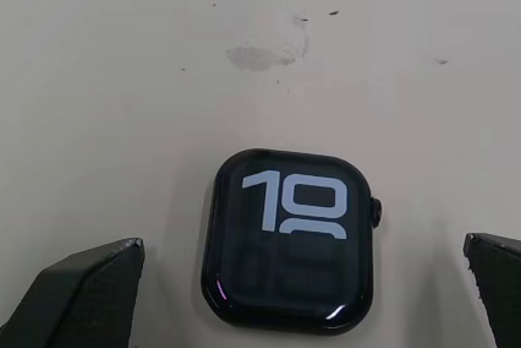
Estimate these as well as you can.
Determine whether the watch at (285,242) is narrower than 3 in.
yes
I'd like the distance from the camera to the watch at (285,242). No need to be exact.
4 in
